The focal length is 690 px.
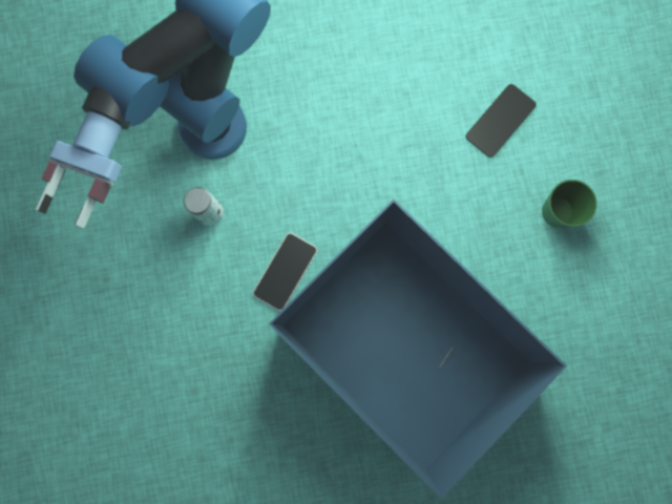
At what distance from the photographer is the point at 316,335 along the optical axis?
1361mm

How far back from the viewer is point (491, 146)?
1.399 meters

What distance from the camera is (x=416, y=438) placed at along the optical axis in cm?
133.5

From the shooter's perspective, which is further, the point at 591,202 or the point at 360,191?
the point at 360,191

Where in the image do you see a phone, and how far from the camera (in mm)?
(285,271), 1372 mm

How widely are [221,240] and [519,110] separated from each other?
66.3 cm

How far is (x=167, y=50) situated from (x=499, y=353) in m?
0.826

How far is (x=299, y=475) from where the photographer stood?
133.1 cm

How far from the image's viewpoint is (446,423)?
1.338m

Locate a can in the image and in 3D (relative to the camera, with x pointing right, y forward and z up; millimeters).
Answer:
(203, 206), at (-244, 1262, 84)

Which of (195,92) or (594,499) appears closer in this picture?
(195,92)

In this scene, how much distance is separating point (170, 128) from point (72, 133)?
0.662 feet

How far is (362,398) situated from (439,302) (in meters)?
0.241

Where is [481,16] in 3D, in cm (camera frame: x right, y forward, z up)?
(30.5, 144.2, 49.4)

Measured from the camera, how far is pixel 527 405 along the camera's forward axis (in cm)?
112.8

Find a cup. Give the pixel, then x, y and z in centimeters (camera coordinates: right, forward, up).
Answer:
(569, 204), at (47.1, 138.7, 9.6)

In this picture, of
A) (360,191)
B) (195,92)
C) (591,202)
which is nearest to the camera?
(195,92)

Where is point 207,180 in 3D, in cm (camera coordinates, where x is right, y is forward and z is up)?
(-26.3, 140.5, 14.7)

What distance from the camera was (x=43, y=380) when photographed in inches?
53.48

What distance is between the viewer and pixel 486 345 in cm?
135.5
